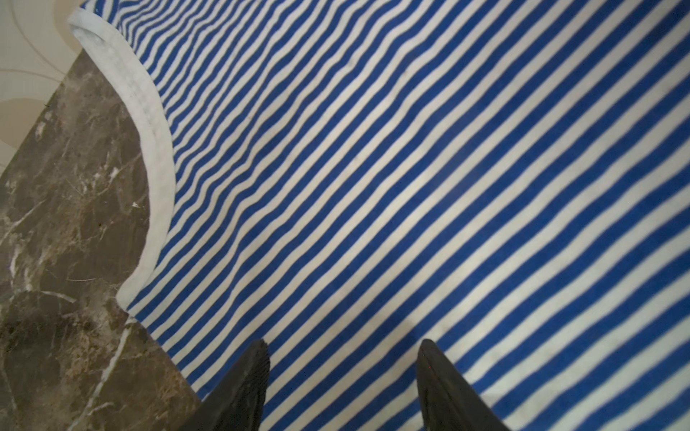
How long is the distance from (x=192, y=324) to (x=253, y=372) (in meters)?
0.090

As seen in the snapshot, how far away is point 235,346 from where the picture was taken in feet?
0.425

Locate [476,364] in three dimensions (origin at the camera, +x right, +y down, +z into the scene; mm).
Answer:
(54, 56, 96)

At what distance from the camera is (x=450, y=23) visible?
0.373ft

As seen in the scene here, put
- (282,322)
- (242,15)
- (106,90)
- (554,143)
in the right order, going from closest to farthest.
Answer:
(554,143) → (282,322) → (242,15) → (106,90)

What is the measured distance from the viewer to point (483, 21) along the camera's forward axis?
10.9 centimetres

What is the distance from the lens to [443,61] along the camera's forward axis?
4.45 inches

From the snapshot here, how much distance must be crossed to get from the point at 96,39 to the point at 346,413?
303mm

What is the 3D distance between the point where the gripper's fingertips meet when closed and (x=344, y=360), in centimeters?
2.2

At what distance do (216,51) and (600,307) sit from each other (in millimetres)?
229

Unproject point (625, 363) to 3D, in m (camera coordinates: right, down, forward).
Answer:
(0.098, 0.048, 0.083)

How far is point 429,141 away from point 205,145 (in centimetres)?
13.2

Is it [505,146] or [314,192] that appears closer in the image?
[505,146]

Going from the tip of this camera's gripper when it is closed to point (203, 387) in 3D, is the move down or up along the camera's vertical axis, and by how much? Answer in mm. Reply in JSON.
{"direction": "down", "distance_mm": 39}

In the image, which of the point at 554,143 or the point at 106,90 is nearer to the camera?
the point at 554,143

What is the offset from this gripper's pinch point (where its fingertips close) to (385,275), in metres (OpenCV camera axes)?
(0.020, -0.025, 0.015)

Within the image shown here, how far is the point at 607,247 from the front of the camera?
0.088 m

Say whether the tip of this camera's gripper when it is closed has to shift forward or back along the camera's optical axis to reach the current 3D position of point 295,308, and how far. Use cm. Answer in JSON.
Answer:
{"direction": "forward", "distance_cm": 2.7}

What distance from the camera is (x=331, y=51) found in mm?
132

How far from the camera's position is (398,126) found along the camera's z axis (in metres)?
0.116

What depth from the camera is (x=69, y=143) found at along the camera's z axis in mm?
194

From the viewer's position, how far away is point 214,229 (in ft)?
0.467

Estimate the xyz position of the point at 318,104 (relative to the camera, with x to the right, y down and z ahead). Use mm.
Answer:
(-12, -56, 130)

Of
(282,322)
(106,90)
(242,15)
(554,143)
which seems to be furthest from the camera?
(106,90)

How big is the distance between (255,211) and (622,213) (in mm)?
158

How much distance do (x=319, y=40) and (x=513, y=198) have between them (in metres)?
0.124

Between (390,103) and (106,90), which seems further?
(106,90)
